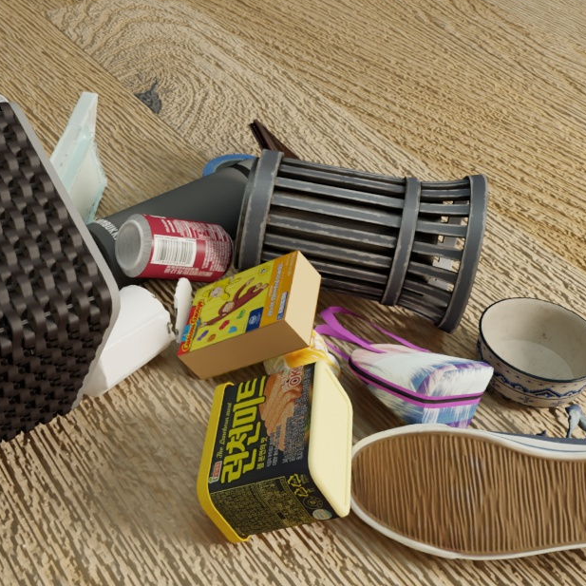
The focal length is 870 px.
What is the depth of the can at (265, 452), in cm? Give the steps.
Edge pixels: (274, 373), (274, 530)
Actual size ≈ 12.9 cm
Size in the image = 530 - 373 = 157 px
Distance from the camera = focal length × actual size / size in the image = 870 × 12.9 / 157 = 71.5 cm
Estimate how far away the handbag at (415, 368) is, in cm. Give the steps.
Edge pixels: (315, 328), (483, 392)
Actual size ≈ 17.3 cm
Size in the image = √((483 - 315)² + (392 - 328)²) = 180 px
Distance from the camera = focal length × actual size / size in the image = 870 × 17.3 / 180 = 83.6 cm
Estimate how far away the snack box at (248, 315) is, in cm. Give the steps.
Edge pixels: (176, 340), (319, 287)
Actual size ≈ 14.7 cm
Size in the image = √((319 - 176)² + (340 - 287)²) = 153 px
Distance from the camera = focal length × actual size / size in the image = 870 × 14.7 / 153 = 83.6 cm
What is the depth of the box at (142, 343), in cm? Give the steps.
Edge pixels: (186, 279), (84, 395)
Actual size ≈ 15.1 cm
Size in the image = √((186 - 84)² + (395 - 279)²) = 154 px
Distance from the camera = focal length × actual size / size in the image = 870 × 15.1 / 154 = 85.3 cm
